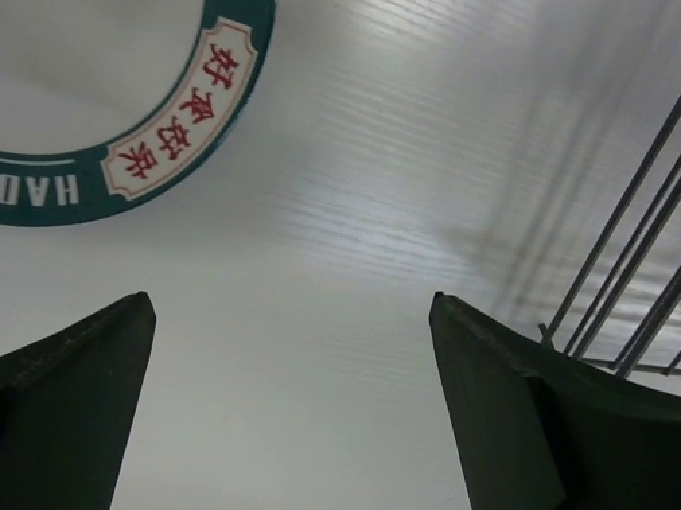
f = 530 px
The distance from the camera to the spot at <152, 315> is 15cm.
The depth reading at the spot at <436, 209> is 23cm.
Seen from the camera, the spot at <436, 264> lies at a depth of 24cm.
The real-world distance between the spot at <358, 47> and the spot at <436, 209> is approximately 7cm.
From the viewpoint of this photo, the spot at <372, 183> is 22cm away.
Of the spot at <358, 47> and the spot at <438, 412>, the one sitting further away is the spot at <438, 412>.
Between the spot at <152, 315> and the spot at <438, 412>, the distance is 19cm.
